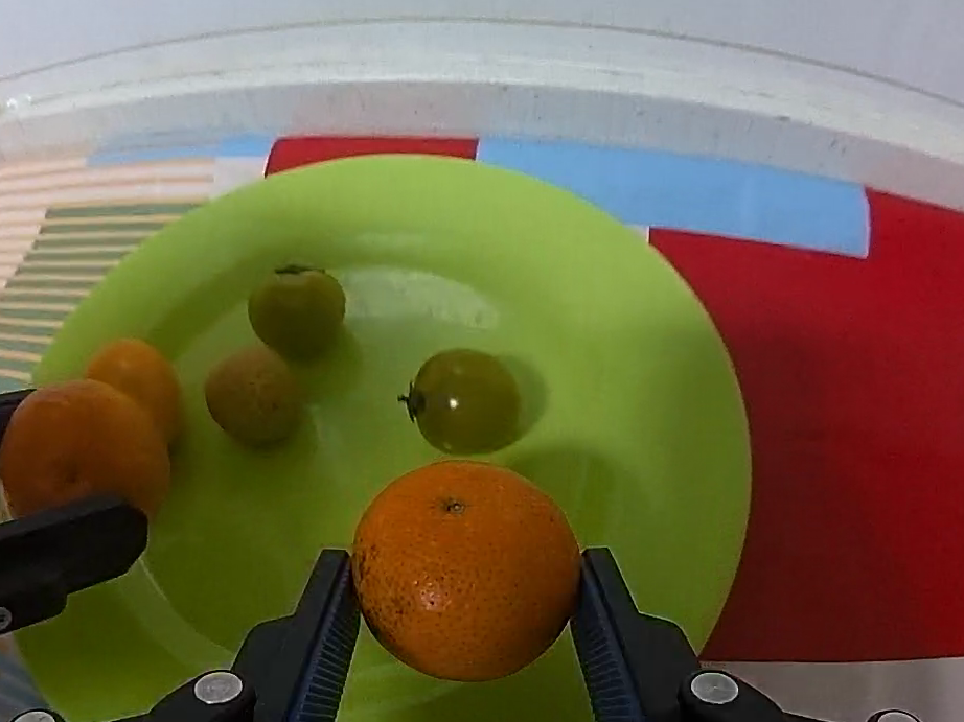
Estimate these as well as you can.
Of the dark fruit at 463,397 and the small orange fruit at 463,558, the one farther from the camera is the dark fruit.
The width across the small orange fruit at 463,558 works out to 3.8 cm.
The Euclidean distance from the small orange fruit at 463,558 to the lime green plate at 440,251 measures 13.1 cm.
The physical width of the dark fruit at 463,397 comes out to 2.6 cm.
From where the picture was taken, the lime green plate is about 20.7 cm away.
